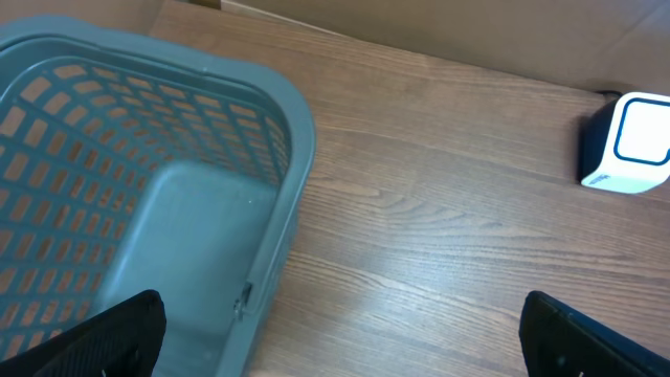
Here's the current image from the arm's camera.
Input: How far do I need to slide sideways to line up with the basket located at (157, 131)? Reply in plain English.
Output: That's 224 millimeters to the left.
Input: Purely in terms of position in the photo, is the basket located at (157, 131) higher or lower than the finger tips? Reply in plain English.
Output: In the photo, the basket located at (157, 131) appears higher than the finger tips.
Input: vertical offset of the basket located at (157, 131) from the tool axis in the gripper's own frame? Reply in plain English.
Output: It's 49 millimeters down in the gripper's frame.
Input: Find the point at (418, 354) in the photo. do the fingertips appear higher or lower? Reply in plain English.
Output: In the photo, the fingertips appear higher than the point at (418, 354).
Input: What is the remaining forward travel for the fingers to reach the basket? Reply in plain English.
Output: 339 millimeters in the pointing direction.
